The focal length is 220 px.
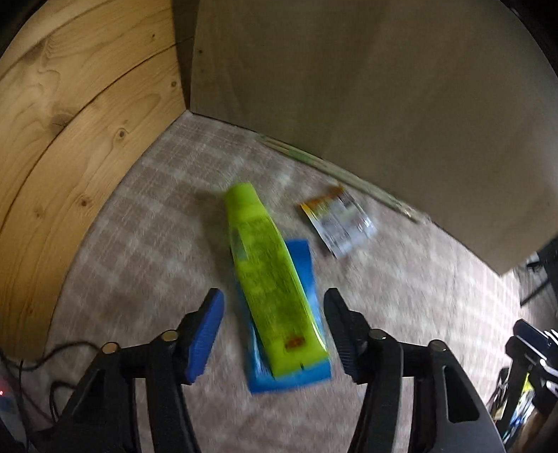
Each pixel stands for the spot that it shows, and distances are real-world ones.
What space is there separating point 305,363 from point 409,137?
0.762 feet

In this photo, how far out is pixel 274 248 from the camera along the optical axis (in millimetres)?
158

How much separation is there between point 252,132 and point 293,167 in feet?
0.229

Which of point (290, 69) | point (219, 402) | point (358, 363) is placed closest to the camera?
point (358, 363)

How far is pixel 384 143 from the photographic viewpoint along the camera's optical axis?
204 millimetres

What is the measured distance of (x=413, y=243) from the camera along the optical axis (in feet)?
0.695

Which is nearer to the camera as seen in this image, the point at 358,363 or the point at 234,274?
the point at 358,363

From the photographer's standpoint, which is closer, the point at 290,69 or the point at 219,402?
the point at 219,402

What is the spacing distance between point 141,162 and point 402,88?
0.938 feet

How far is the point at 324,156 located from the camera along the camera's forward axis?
0.238 metres

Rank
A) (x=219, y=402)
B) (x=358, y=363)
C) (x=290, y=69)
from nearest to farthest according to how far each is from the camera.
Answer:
1. (x=358, y=363)
2. (x=219, y=402)
3. (x=290, y=69)

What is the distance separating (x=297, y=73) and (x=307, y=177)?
11.6 cm

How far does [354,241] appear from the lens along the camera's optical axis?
0.201m

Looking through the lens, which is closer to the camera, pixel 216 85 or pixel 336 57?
pixel 336 57

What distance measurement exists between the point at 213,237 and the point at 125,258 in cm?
8.7

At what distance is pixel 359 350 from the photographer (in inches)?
2.73

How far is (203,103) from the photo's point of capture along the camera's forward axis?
0.784 ft

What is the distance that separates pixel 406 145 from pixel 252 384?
0.874 feet

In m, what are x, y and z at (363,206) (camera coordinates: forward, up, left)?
(0.219, 0.022, -0.089)

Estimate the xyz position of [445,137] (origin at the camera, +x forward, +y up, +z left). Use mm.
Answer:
(163, 95, -174)

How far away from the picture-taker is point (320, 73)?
0.581 feet

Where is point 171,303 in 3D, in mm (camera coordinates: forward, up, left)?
(154, -62, 88)

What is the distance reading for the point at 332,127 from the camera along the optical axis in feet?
0.709
